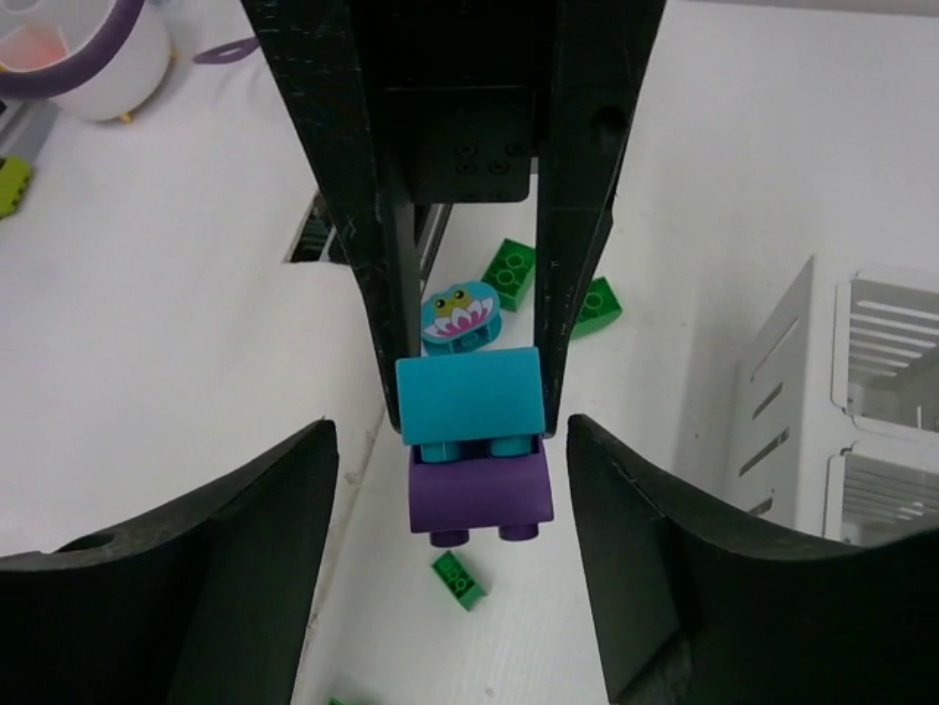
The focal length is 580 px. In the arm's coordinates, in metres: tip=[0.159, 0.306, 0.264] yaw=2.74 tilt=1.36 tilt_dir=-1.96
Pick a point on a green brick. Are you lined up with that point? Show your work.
Green brick: at (461, 583)
Spot straight below the gripper: (452, 431)
Offset right in the image ≈ -0.016 m
Offset up in the image ≈ -0.011 m
Image right, in the arm's axes = (cos(yaw), sin(yaw)) = (cos(2.74), sin(2.74)) = (-0.920, 0.391)
Image up, in the arm's axes = (-sin(yaw), cos(yaw)) = (-0.391, -0.920)
Move = offset right × image right + offset up × image up = -0.016 × (-0.920, 0.391) + (-0.011) × (-0.391, -0.920) = (0.019, 0.004) m
New position = tip + move = (0.159, 0.306) + (0.019, 0.004) = (0.178, 0.310) m
Distance to move = √(0.019² + 0.004²) = 0.019 m
Lined up (within 0.02 m)? 0.019 < 0.02, so yes
